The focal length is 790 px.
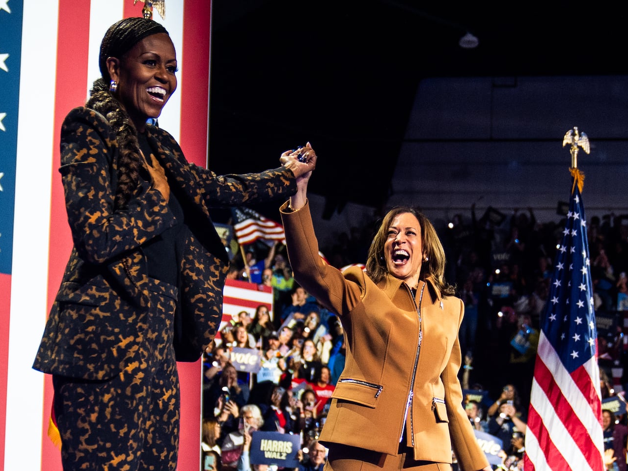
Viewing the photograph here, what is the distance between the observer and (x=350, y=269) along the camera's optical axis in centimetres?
280

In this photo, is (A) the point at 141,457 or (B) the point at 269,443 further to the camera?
(B) the point at 269,443

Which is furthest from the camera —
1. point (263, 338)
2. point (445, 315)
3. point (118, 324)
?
point (263, 338)

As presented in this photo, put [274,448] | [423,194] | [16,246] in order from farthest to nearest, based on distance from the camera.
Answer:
[423,194]
[274,448]
[16,246]

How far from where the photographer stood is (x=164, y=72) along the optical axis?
1.64m

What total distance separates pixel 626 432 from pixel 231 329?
12.0 feet

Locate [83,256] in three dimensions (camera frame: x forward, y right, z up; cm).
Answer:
(142, -42, -4)

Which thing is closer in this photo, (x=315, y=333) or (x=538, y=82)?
(x=315, y=333)

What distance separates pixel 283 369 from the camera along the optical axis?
7.54 meters

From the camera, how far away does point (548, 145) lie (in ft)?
39.0

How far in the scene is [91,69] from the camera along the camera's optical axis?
261cm

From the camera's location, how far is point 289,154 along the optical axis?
6.83 feet

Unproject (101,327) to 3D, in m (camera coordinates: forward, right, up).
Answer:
(1.45, -0.39, -0.17)

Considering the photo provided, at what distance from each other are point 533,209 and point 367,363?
9.56m

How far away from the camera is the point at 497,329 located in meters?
8.69

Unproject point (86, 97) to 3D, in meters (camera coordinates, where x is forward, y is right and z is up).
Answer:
(2.58, -0.75, 0.45)

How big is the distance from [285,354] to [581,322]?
10.1 ft

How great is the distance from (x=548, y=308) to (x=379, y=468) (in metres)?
3.46

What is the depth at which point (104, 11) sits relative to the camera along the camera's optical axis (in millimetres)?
2687

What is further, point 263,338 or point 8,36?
point 263,338

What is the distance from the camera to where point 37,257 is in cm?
238

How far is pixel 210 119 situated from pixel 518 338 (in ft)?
15.4

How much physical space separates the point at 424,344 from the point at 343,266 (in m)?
7.10
